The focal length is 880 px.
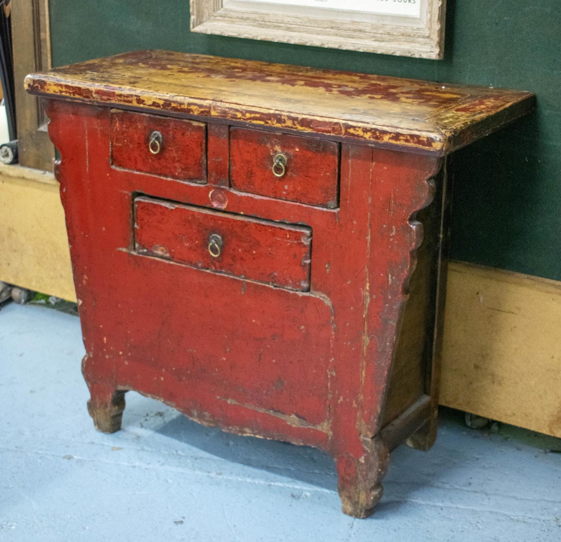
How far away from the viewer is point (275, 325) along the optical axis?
90.0 inches

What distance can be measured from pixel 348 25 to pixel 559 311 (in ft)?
3.31

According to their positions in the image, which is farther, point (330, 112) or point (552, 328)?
point (552, 328)

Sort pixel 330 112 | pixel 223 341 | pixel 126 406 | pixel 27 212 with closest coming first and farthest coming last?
pixel 330 112 → pixel 223 341 → pixel 126 406 → pixel 27 212

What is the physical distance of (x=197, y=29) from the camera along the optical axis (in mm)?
2756

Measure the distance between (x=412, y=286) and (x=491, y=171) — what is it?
0.41 metres

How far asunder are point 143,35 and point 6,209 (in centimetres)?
101

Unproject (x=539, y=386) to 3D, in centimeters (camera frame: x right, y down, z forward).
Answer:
(76, 34, 261)

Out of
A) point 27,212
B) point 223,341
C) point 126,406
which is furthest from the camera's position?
point 27,212

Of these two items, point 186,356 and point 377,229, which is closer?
point 377,229

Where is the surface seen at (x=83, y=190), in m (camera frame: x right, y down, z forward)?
(-0.55, -0.23, 2.48)

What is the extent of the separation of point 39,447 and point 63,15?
151 centimetres

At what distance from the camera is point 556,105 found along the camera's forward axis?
2320 millimetres

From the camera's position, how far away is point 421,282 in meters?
2.44

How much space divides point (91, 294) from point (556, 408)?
1.41 metres

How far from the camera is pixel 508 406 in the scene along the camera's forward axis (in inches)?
106

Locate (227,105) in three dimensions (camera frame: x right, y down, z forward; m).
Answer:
(-0.13, -0.39, 2.09)

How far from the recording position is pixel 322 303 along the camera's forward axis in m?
2.21

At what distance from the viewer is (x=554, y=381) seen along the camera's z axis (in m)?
2.58

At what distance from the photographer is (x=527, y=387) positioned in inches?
104

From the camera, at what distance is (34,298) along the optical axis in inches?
146

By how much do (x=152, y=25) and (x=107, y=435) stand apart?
1343mm

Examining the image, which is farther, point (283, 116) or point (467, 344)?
point (467, 344)
